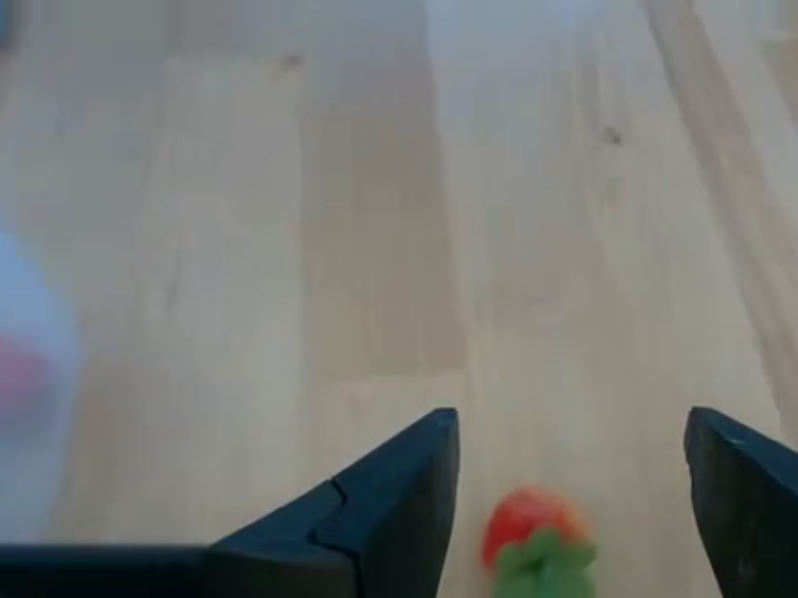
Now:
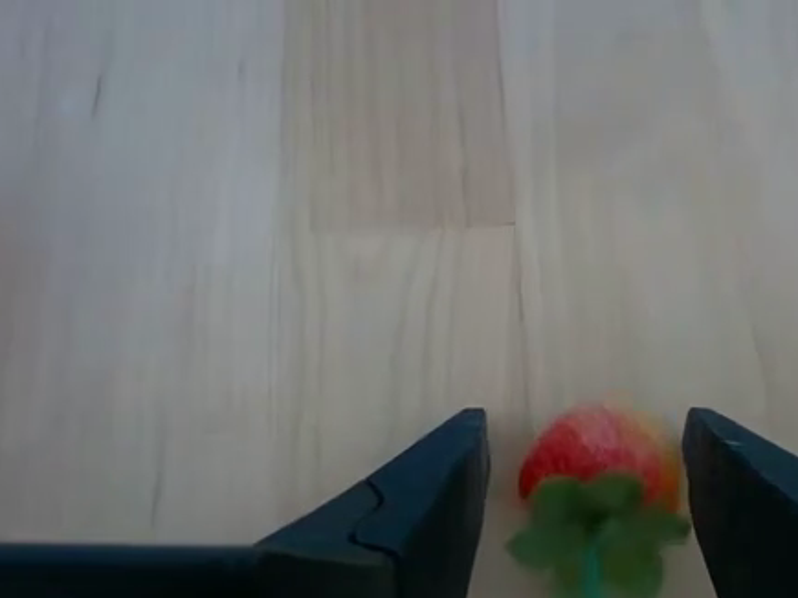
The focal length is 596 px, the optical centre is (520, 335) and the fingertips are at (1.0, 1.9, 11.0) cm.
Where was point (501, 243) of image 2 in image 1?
[458, 383]
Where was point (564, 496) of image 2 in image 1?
[508, 555]
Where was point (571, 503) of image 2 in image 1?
[514, 560]
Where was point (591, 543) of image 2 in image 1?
[539, 584]
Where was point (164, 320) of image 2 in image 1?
[223, 448]
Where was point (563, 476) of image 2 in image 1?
[506, 541]
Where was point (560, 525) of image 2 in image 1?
[515, 577]
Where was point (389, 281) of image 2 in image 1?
[379, 413]
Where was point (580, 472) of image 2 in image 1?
[518, 538]
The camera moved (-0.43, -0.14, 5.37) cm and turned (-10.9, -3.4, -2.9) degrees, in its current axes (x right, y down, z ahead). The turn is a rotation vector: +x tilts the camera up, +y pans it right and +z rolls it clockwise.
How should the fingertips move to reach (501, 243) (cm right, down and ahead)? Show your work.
Match in image 1: (458, 383)
Lens distortion: small
With the camera's turn undone = (458, 383) rotated by (10.9, 3.4, 2.9) degrees = (494, 267)
Shift in y = 267 - 243 = 24 px
Pixels from centre = 267 - 335 = -68 px
Depth = (focal length × move down - pixels from centre × move ahead) / shift = (596 × (-0.14) - (-68) × 5.37) / 24 = (-83.44 - (-365.16)) / 24 = 281.72 / 24 = 11.7 cm
Right of the camera = (x - centre x) × depth / focal length = (501 - 520) × 11.7 / 596 = -0.4 cm
Down from the camera = (y - centre y) × depth / focal length = (243 - 335) × 11.7 / 596 = -1.8 cm
From the fingertips = (right, down, depth) - fingertips = (-0.4, -1.8, 11.7) - (1.0, 1.9, 11.0) = (-1.4, -3.7, 0.7) cm
Between the fingers? no
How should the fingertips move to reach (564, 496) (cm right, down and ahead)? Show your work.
Match in image 1: (508, 555)
Lens distortion: small
With the camera's turn undone = (508, 555) rotated by (10.9, 3.4, 2.9) degrees = (535, 433)
Shift in y = 433 - 496 = -63 px
Pixels from centre = 433 - 335 = 98 px
Depth = (focal length × move down - pixels from centre × move ahead) / shift = (596 × (-0.14) - 98 × 5.37) / (-63) = (-83.44 - 526.26) / (-63) = -609.7 / (-63) = 9.7 cm
Right of the camera = (x - centre x) × depth / focal length = (564 - 520) × 9.7 / 596 = 0.7 cm
Down from the camera = (y - centre y) × depth / focal length = (496 - 335) × 9.7 / 596 = 2.6 cm
From the fingertips = (right, down, depth) - fingertips = (0.7, 2.6, 9.7) - (1.0, 1.9, 11.0) = (-0.3, 0.7, -1.3) cm
Between the fingers? yes
